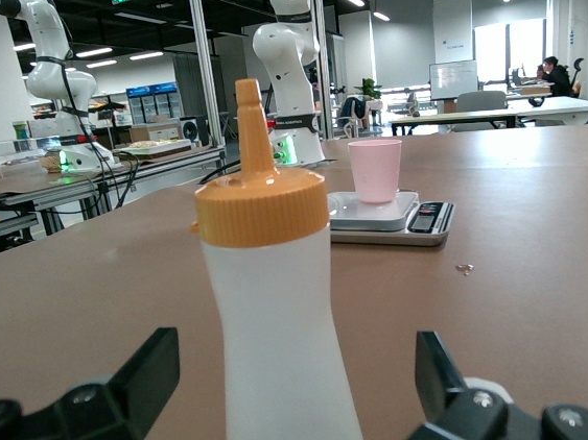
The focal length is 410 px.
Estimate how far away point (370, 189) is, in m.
0.56
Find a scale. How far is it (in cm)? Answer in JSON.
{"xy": [402, 221], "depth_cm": 50.5}
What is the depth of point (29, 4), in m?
1.46
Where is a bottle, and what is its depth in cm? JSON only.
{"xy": [263, 216], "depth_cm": 14.2}
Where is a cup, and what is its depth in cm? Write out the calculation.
Pixel: (374, 157)
Edge pixels: (352, 170), (398, 170)
Apparent span = 398 − 352 = 46 px
Actual span ≈ 6.4 cm
Depth = focal length × actual span ÷ apparent span = 410 × 6.4 ÷ 46 = 57.0 cm
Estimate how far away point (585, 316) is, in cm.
32.1
